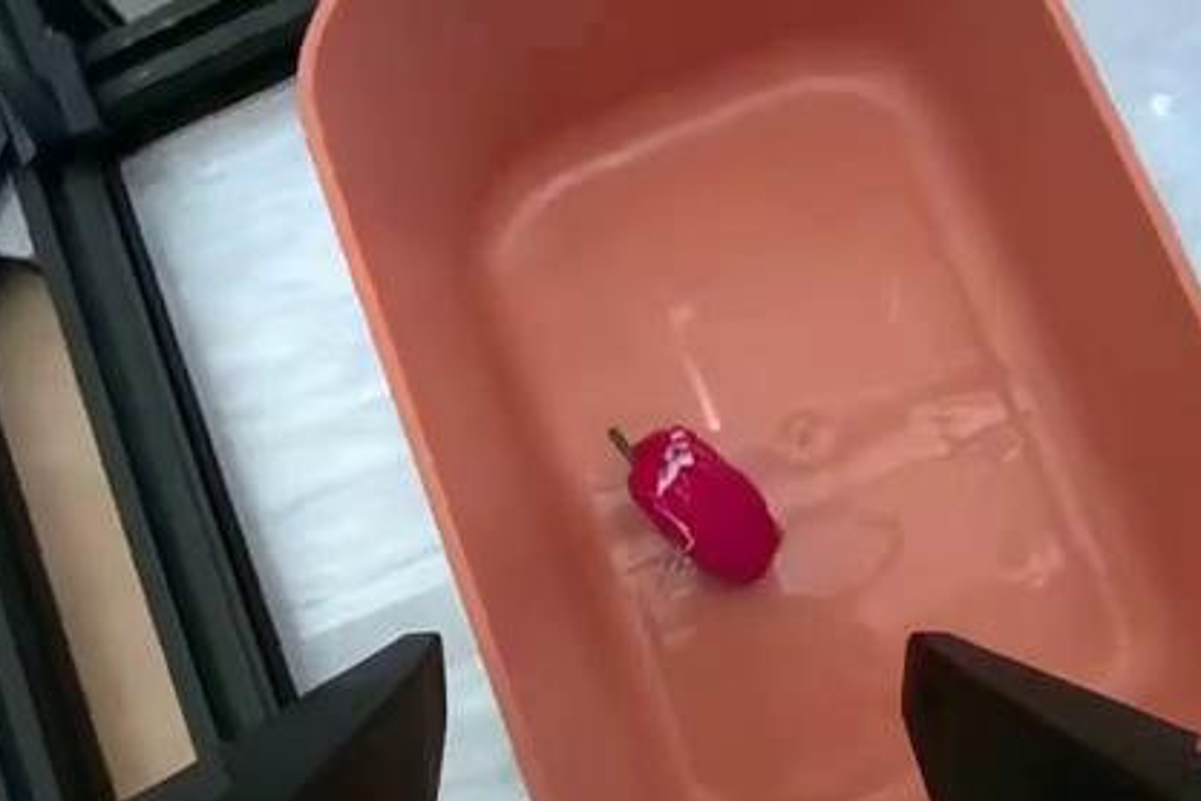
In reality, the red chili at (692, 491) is 2.2 centimetres wide.
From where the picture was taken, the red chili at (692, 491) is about 21.1 centimetres away.
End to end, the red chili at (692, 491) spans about 4.1 centimetres.
